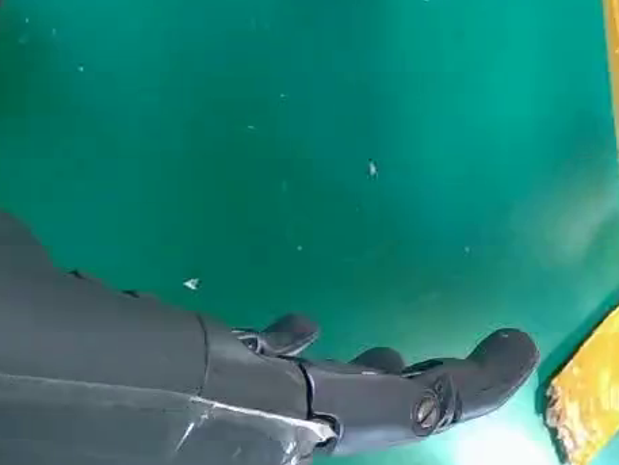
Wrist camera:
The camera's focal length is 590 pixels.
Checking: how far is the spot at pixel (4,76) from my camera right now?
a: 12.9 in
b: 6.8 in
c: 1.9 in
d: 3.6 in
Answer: b
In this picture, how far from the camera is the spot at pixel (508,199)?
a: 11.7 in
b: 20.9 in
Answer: a
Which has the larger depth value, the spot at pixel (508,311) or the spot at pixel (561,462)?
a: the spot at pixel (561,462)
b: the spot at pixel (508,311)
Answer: a
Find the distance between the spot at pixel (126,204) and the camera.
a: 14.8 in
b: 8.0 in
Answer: b
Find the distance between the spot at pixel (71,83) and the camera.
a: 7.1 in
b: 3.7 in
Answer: a
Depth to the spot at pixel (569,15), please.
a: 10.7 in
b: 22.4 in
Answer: a
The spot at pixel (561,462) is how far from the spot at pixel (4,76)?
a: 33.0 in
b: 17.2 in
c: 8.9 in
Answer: b
